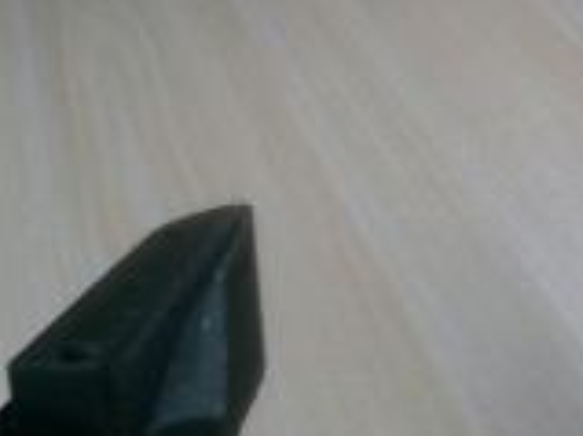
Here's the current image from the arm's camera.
Give me the range from the camera to the spot at column 463, row 16. Give it in cm. roughly 23.9 cm
Where along the depth axis is the spot at column 441, row 97, counting from the camera, in cm? roughly 22.1 cm
Report the depth value at the spot at column 518, row 119. Give it in cm. roughly 20.8 cm
The spot at column 262, row 86 — depth, in cm? roughly 24.5 cm
I'm trying to figure out how much farther back the spot at column 529, row 360 is than the spot at column 159, row 434. Any idea, in cm? roughly 9.3 cm
How far back from the lens is the spot at column 196, row 60, in cm? roughly 26.0 cm
